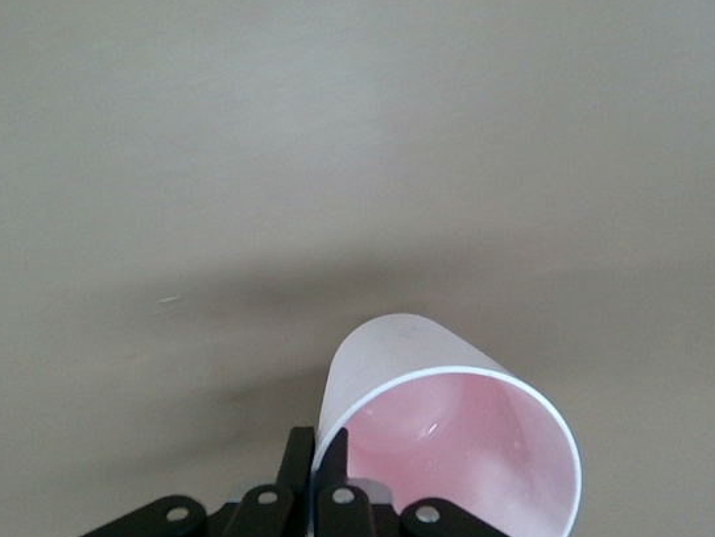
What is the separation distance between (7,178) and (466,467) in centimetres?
25.3

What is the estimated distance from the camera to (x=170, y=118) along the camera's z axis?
251 millimetres

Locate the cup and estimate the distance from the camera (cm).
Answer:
(453, 437), 21.7 cm

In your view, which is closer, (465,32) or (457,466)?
(457,466)

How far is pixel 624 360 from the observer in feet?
0.987

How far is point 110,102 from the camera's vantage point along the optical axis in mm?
247

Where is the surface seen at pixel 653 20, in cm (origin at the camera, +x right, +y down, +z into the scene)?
(15.4, -12.9, 26.6)

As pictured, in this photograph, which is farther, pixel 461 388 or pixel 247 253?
pixel 247 253

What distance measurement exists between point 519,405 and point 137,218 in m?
0.202

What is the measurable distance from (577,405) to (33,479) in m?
0.313

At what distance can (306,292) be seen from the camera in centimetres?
27.5

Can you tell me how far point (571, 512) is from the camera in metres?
0.143

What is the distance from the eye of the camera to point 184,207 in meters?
0.260

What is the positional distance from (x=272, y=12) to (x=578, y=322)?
0.767 feet

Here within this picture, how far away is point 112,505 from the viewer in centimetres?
28.7

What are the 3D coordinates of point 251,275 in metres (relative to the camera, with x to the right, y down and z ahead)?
(-0.056, 0.003, 0.270)

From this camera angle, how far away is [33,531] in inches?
11.23

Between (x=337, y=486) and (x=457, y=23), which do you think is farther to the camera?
(x=457, y=23)
